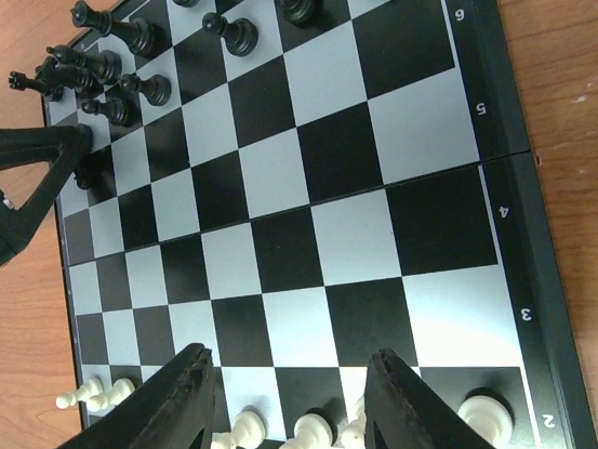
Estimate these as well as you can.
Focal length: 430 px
est. distance the surface at (157,38) to the surface at (453,318): 19.5 cm
the surface at (577,25) distance from lens: 13.3 cm
the surface at (194,155) depth: 20.4 cm
the surface at (289,214) rearward offset from the surface at (453,318): 3.4 cm
